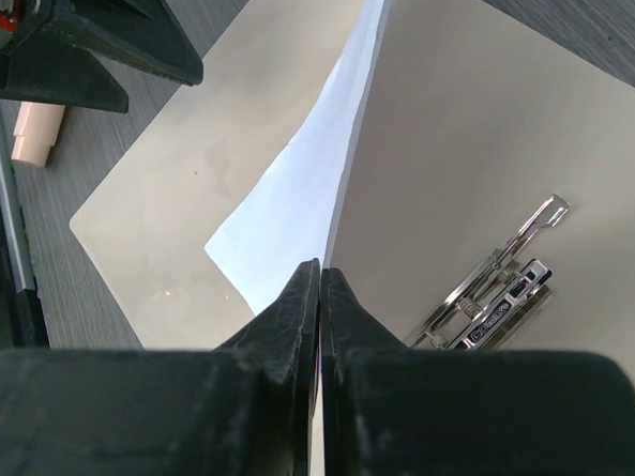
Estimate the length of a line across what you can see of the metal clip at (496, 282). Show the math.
Physical size ≈ 3.3 cm
Opposite edges: (479, 265), (529, 315)
Size in the image = sqrt((529 - 479)^2 + (315 - 265)^2) = 71 px
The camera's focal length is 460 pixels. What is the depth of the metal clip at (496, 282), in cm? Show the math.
Distance from the camera = focal length * physical size / size in the image = 460 * 3.3 / 71 = 21.4 cm
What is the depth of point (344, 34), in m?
0.307
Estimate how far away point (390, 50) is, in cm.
29.0
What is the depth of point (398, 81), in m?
0.283
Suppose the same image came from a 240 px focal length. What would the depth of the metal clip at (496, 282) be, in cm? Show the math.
Distance from the camera = focal length * physical size / size in the image = 240 * 3.3 / 71 = 11.2 cm
